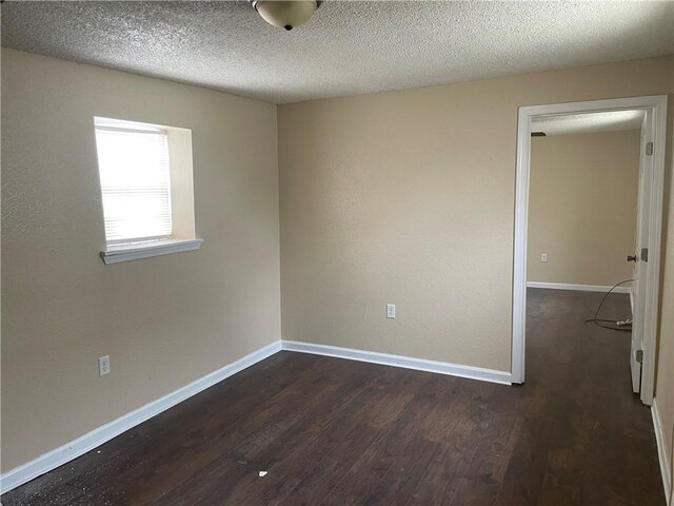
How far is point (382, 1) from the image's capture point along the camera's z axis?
196cm

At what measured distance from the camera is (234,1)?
1926mm

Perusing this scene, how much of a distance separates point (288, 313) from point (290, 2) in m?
3.07

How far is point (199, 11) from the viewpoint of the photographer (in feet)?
6.61

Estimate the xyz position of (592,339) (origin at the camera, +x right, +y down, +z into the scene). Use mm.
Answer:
(2477, 843, 4656)

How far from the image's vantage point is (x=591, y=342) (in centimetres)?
459

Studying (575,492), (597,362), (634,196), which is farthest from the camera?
(634,196)

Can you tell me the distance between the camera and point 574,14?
213 centimetres

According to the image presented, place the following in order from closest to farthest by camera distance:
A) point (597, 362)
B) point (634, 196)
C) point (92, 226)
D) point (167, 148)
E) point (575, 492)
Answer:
point (575, 492)
point (92, 226)
point (167, 148)
point (597, 362)
point (634, 196)

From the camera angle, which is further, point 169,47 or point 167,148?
point 167,148

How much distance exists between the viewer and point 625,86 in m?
3.05

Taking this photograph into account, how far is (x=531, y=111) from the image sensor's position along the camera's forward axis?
3.32 metres

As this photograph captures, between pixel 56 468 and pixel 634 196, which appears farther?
pixel 634 196

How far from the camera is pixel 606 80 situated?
10.2 feet

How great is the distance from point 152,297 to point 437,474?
6.73ft

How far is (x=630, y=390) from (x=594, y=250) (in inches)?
154

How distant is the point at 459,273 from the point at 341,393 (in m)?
1.27

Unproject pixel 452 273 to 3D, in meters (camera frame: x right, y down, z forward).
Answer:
(0.89, 0.16, 3.72)

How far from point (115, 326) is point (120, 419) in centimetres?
58

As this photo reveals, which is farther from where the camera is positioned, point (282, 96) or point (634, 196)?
point (634, 196)

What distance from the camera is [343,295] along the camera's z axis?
4203 millimetres

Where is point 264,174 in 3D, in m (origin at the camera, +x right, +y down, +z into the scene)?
(-0.63, -0.68, 4.18)

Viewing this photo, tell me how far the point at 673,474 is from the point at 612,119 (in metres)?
4.51
